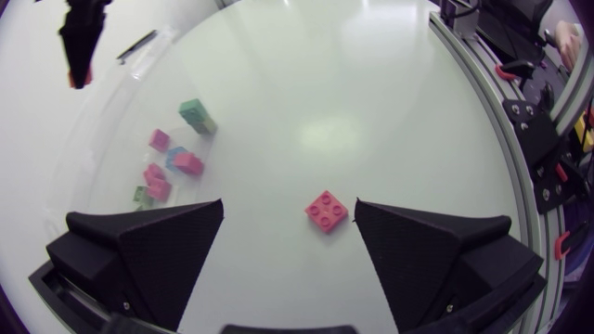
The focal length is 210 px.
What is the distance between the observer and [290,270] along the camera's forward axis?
0.194 metres

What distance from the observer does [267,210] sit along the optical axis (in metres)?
0.237

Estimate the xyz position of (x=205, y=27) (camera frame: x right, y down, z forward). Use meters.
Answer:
(-0.317, -0.476, 0.662)

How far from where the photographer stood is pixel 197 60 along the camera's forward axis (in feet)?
1.655

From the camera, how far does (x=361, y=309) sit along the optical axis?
153mm

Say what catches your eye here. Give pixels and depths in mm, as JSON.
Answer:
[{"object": "red brick", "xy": [327, 211], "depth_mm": 199}]

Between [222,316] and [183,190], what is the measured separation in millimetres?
190

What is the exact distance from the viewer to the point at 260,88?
0.351 meters

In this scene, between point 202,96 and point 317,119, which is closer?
point 317,119

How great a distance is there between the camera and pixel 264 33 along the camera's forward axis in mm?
468

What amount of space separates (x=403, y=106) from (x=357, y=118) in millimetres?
70

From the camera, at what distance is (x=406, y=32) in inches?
13.25

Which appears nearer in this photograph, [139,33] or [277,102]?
[277,102]

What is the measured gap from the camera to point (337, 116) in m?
0.276

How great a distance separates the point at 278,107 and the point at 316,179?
133 mm

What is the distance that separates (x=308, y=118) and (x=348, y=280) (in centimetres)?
21.0

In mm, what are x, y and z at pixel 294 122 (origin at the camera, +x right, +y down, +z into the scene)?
(9, -41, 291)

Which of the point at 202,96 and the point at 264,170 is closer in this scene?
the point at 264,170
